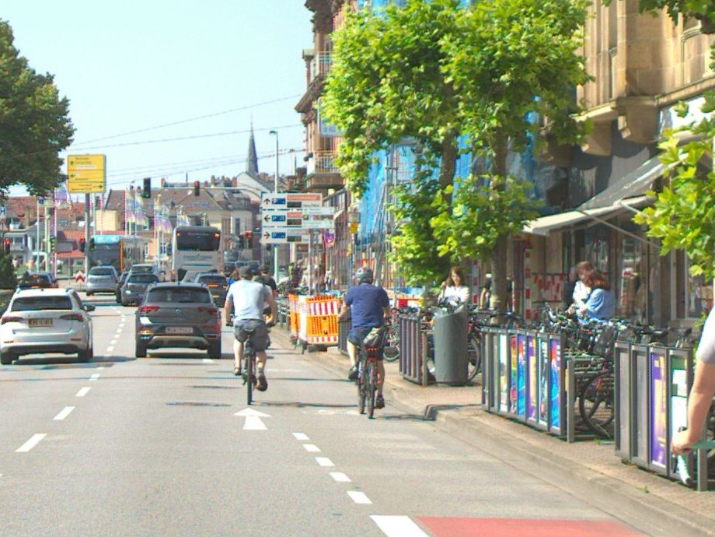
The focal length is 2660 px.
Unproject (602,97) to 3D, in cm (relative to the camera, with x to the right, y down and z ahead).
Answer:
(436, -302, 4792)

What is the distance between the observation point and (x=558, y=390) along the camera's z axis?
2654 cm

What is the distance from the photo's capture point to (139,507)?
18.8 metres

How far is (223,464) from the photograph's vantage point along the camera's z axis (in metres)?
23.6

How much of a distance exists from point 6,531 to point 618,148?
31974mm

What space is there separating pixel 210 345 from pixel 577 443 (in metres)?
28.7

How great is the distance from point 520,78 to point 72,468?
1849cm

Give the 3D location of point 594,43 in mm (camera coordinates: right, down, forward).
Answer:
(3766, -3556, 42790)

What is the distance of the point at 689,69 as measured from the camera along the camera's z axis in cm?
4373

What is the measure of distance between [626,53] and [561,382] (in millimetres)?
20250

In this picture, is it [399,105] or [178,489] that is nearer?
[178,489]

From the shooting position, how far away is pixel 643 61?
4392cm

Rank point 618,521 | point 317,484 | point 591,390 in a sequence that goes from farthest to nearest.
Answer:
point 591,390
point 317,484
point 618,521

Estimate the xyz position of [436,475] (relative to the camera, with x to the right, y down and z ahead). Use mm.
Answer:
(667, 1743, 22692)

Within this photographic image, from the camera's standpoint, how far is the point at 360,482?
2156cm

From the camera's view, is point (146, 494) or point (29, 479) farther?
point (29, 479)

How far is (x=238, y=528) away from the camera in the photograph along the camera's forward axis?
17294 millimetres

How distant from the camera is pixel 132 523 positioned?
691 inches

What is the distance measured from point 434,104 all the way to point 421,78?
65cm

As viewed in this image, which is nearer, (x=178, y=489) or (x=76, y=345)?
(x=178, y=489)

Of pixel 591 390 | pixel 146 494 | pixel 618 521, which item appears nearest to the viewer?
pixel 618 521

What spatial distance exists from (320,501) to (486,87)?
21.5 metres

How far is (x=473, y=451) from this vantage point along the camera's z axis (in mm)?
26729
